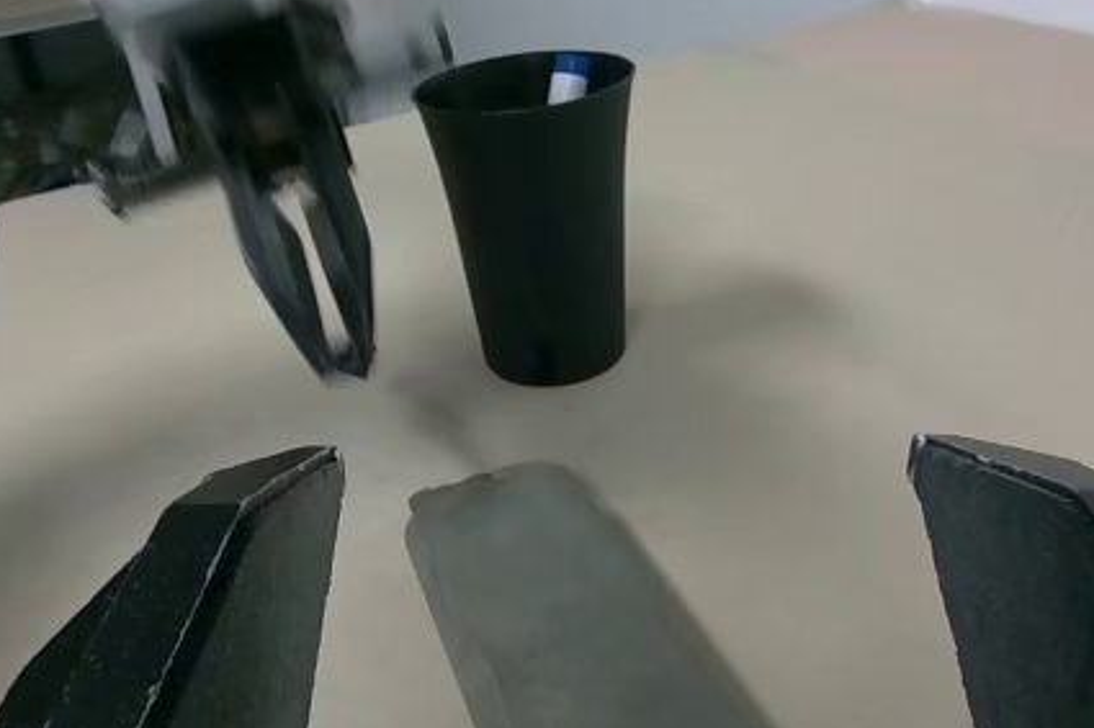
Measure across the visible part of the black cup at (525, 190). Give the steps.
Real span ≈ 13.3 cm
Opposite edges: (525, 55), (525, 384)
Span in the image = 384 − 55 = 329 px
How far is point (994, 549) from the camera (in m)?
0.09
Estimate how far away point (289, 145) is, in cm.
28.3
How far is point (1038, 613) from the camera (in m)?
0.08
